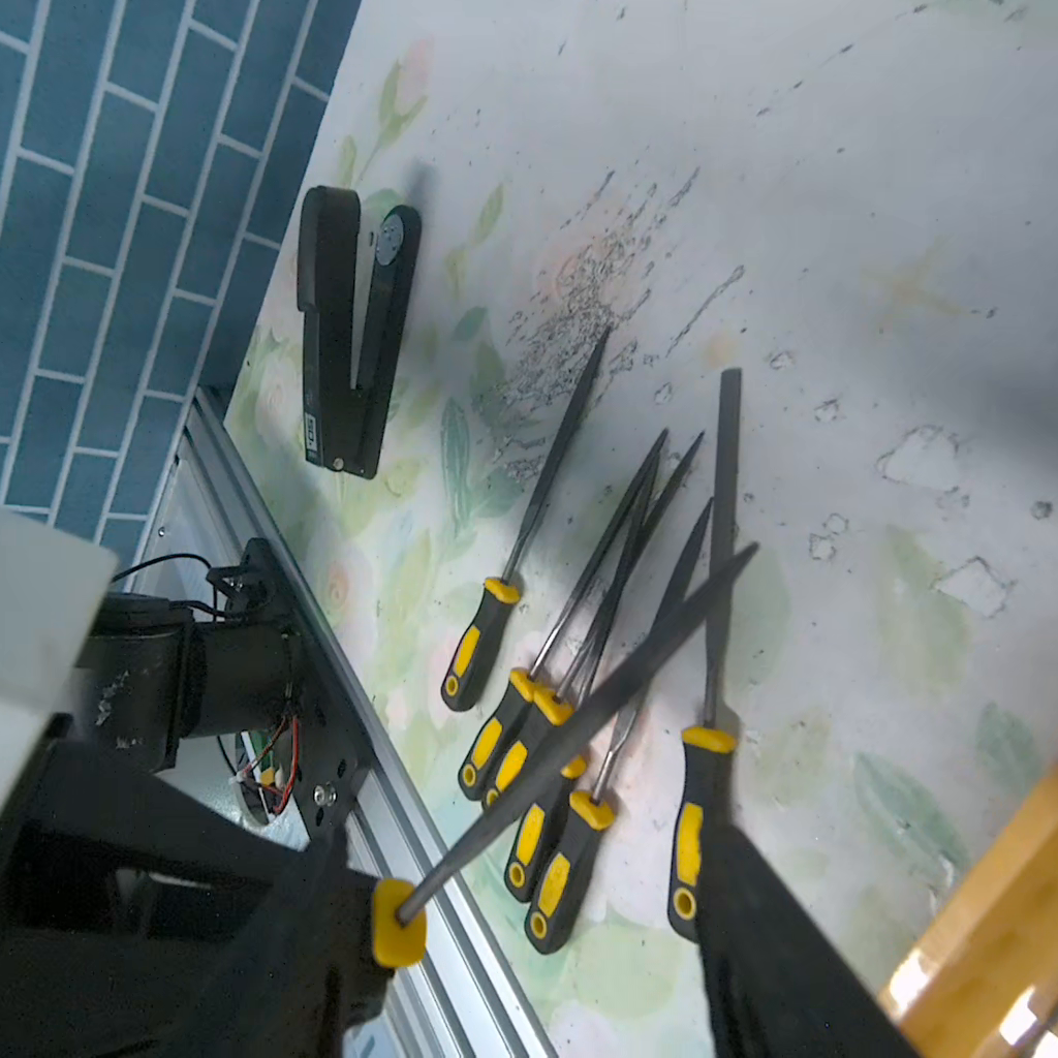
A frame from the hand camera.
| the black stapler breadth | 55 mm |
| viewer distance to the black stapler | 398 mm |
